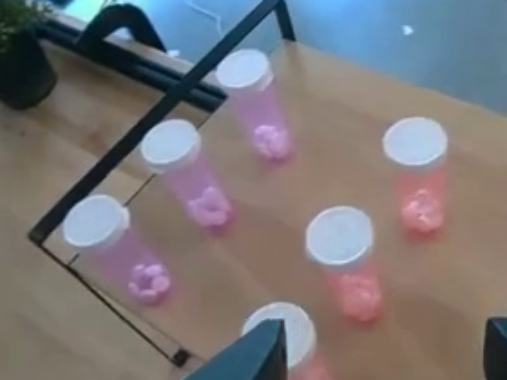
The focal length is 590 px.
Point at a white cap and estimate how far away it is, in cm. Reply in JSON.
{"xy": [413, 138], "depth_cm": 24.6}
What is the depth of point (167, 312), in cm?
29.3
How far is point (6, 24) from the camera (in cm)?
51.9
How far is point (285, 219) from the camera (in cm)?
31.2
